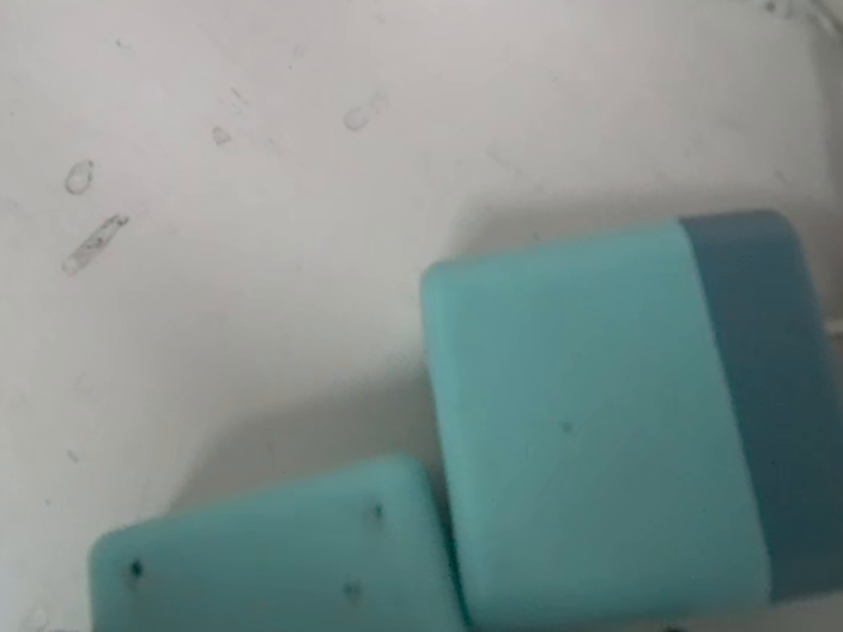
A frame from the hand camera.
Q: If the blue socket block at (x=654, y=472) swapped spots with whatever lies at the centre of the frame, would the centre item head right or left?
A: right
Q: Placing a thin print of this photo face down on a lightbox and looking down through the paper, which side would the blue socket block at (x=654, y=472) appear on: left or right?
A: left
